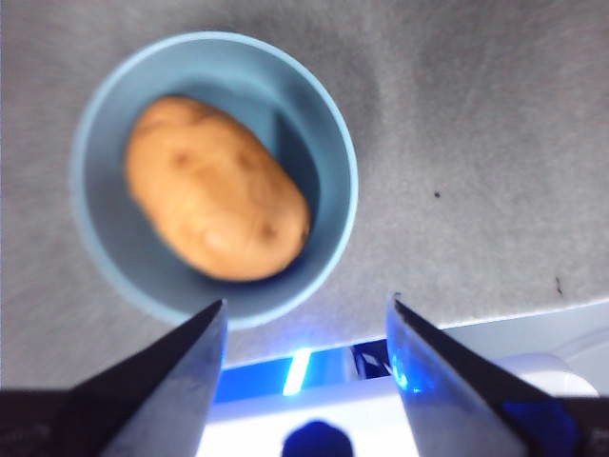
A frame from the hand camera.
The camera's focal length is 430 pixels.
Q: distance from camera to the bowl at 292,129? A rough figure will do.
A: 22 centimetres
Q: distance from camera to the potato at 217,202? A rough figure will do.
A: 18 centimetres
Q: distance from camera to the point at 26,51? A rough figure will do.
A: 24 centimetres
